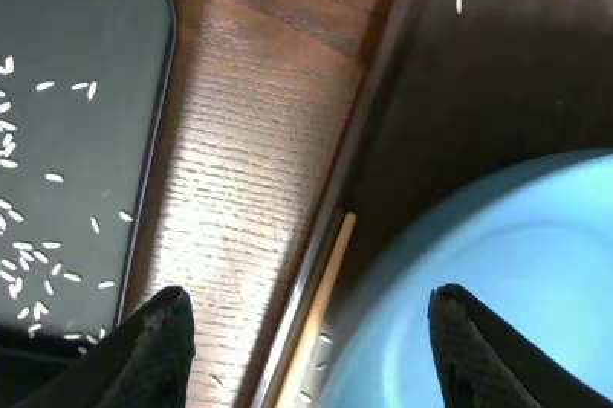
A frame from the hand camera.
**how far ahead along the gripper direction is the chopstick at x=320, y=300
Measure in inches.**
roughly 3.6 inches

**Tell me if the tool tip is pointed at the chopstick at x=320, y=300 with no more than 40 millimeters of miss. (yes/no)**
no

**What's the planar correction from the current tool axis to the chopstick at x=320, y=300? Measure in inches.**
right: 0.2 inches; down: 3.4 inches

